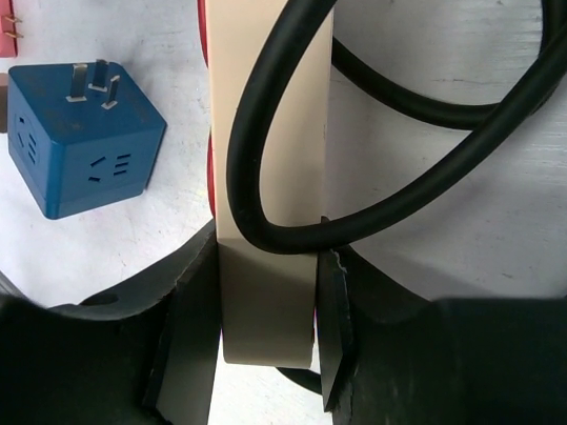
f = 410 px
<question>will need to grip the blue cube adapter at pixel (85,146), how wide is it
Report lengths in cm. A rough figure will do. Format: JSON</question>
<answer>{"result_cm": 9}</answer>
